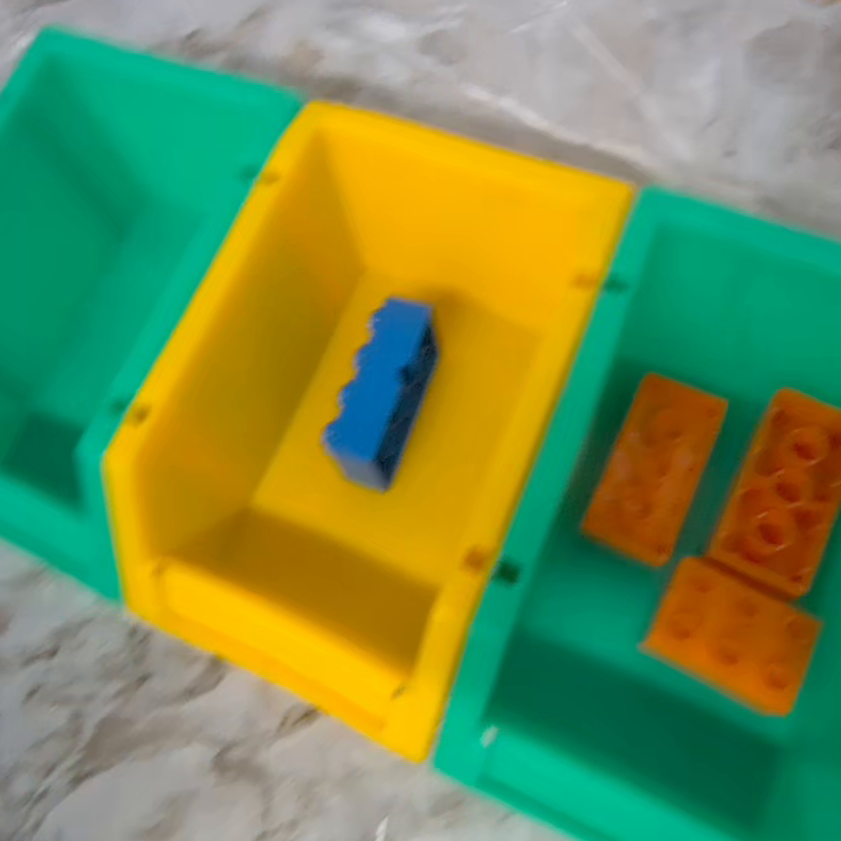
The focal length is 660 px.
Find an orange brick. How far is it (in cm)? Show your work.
Position in the image: (742, 640)
Opposite edges: (710, 683), (759, 590)
Size in pixels = √((759 − 710)² + (683 − 590)²) = 105 px
True size ≈ 3.3 cm
Depth = focal length × true size / size in pixels = 660 × 3.3 / 105 = 20.7 cm
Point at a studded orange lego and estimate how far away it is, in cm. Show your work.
Position in the image: (669, 430)
Opposite edges: (621, 552), (686, 385)
Size in pixels = √((686 − 621)² + (552 − 385)²) = 179 px
True size ≈ 6.6 cm
Depth = focal length × true size / size in pixels = 660 × 6.6 / 179 = 24.3 cm
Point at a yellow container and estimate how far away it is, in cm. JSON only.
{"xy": [321, 578], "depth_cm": 26.7}
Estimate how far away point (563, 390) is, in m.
0.19
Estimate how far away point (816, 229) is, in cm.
28.1
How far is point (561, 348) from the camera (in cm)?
19.8
